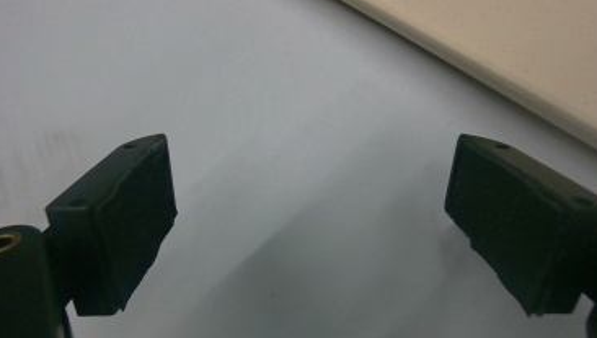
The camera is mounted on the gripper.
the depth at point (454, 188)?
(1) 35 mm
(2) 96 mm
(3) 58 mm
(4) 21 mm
(2) 96 mm
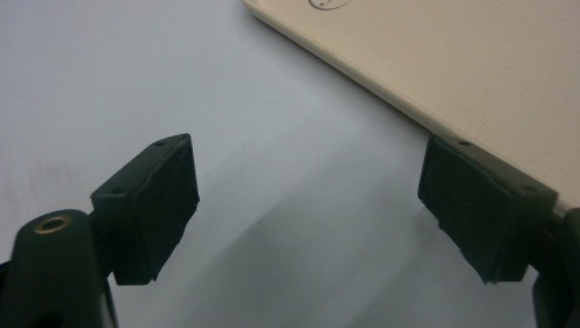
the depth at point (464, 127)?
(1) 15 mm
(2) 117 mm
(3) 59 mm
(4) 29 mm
(2) 117 mm
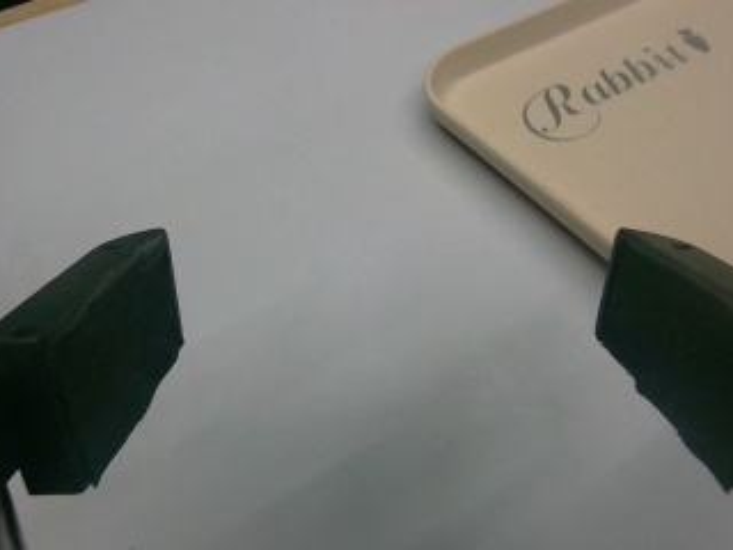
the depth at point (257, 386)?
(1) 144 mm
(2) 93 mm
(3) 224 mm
(1) 144 mm
